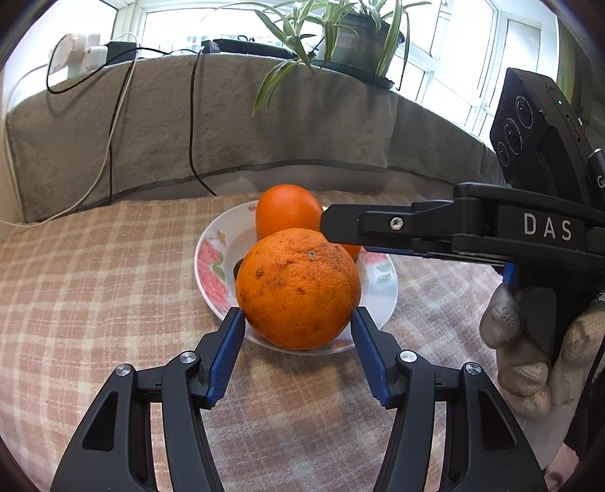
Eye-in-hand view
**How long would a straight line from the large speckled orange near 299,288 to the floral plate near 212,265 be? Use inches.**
4.0 in.

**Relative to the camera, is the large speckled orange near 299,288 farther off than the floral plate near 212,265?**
Nope.

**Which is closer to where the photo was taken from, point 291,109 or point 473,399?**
Point 473,399.

